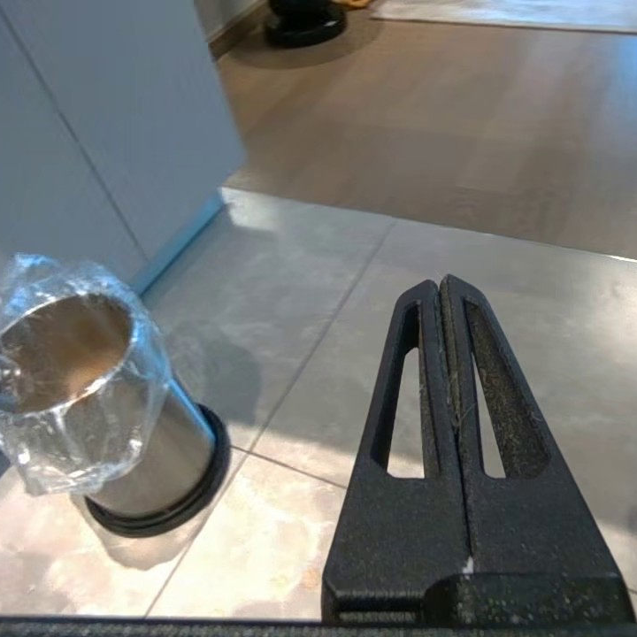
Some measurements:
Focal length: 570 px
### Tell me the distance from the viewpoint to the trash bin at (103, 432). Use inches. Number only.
24.8

